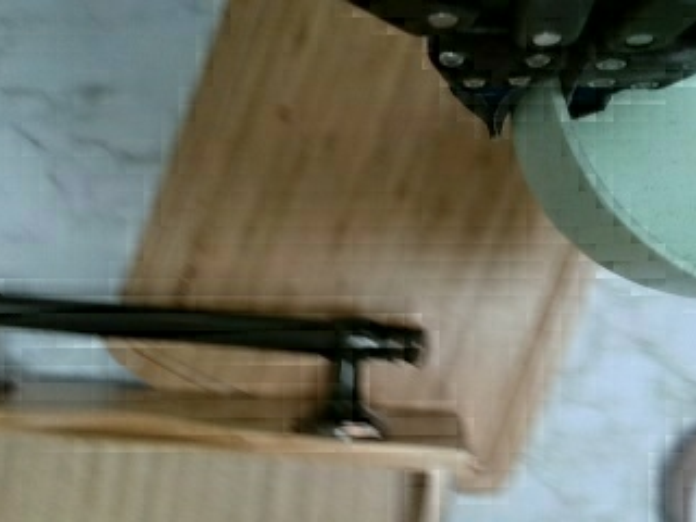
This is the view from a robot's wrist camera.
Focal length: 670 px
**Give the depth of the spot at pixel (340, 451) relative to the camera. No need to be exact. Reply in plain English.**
Approximately 35cm.

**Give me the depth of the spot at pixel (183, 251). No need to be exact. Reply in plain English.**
Estimated at 46cm.

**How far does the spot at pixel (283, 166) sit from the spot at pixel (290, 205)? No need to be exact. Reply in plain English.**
It comes to 3cm.

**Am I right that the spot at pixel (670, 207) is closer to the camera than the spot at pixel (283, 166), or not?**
Yes.

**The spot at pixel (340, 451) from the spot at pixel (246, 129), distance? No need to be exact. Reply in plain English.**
It comes to 23cm.

